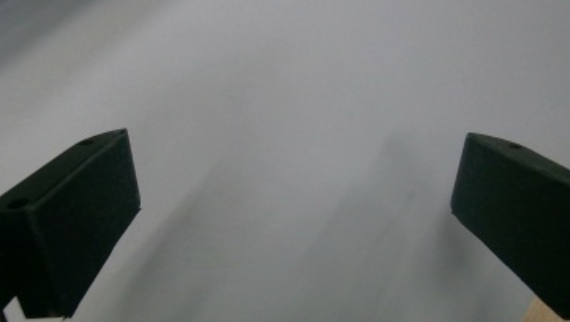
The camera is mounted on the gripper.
<question>How far does the surface at (532, 188) lie from the point of view of this shot? No need to be exact.</question>
<answer>7 cm.</answer>
<question>What's the z-distance of the surface at (316, 273) from the camera? No need to be exact.</question>
<answer>11 cm.</answer>
<question>Tell me the distance between the surface at (160, 235) and the surface at (532, 188). No need to be exact.</question>
<answer>11 cm.</answer>
<question>How far does the camera sit from the surface at (160, 235)? No need to be exact.</question>
<answer>12 cm.</answer>
<question>Given 20 cm, is the surface at (338, 169) nearer the camera than that? Reply YES or NO.</question>
<answer>YES.</answer>
<question>How distant is the surface at (165, 59) from the surface at (147, 120)? No need to be exact.</question>
<answer>3 cm.</answer>
<question>camera distance: the surface at (165, 59) less than the surface at (168, 232)? Reply YES or NO.</question>
<answer>NO.</answer>
